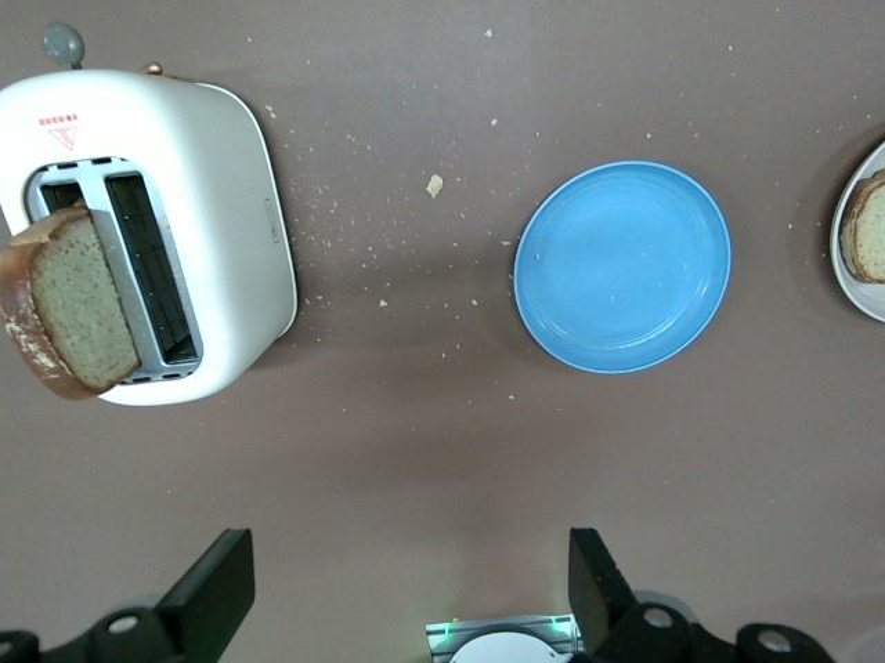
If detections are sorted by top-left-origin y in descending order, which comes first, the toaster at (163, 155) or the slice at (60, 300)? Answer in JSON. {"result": "the slice"}
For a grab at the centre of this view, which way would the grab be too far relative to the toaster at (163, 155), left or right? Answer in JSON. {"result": "right"}
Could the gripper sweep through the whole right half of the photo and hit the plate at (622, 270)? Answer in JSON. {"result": "yes"}
